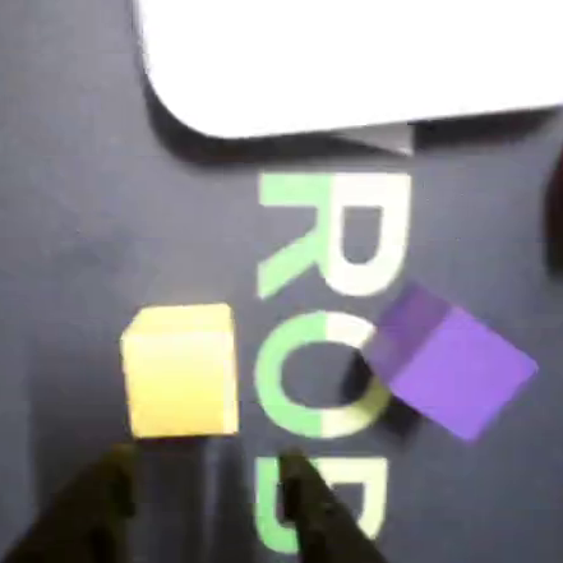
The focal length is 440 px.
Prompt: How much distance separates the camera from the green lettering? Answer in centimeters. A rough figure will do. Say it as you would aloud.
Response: fourteen centimetres

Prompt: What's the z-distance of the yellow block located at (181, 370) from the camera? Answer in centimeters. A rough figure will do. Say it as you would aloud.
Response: twelve centimetres

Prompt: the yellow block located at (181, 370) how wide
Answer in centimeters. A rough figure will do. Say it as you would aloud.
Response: three centimetres

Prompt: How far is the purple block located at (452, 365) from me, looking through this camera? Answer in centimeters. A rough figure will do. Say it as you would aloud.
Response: twelve centimetres

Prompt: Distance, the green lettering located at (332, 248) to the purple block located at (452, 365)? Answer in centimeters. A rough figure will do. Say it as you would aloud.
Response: five centimetres

